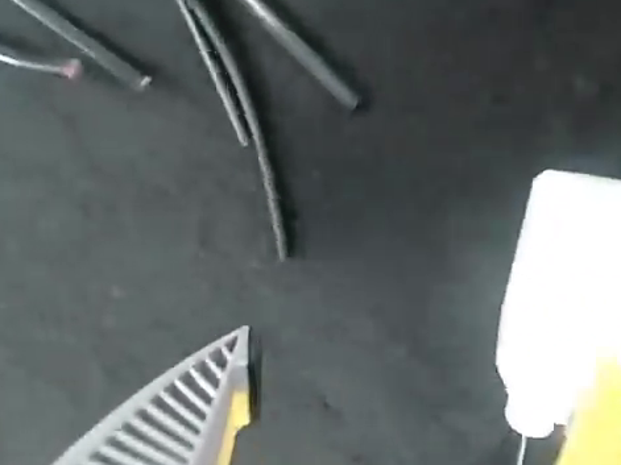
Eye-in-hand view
How far apart are point x=371, y=298 and point x=319, y=326 in real space, point to point in m? Tell me briefly. Straight-line distance, point x=371, y=298 to point x=319, y=326: 0.015 m.
Tell me the distance from the viewpoint to point x=280, y=178. Report lengths in m. Use a full sentence. Relative to the camera, point x=280, y=178 sits at a depth of 0.151 m.
how far is it point x=280, y=178 to point x=165, y=94
Report lengths in m. Use a full sentence. A straight line from point x=280, y=178 to point x=165, y=94 would be 0.037 m long.
Quick one: depth of point x=484, y=154 in m? Use a full sentence. The distance from the camera to point x=484, y=154 is 0.140 m.
Can you tell how much farther the camera is from point x=165, y=94 than from point x=528, y=286 in m? Use a full sentence. The distance from the camera to point x=165, y=94 exceeds that to point x=528, y=286 by 0.024 m.
What depth does the camera see point x=371, y=298 at in m? Use a full sentence. The depth of point x=371, y=298 is 0.150 m.
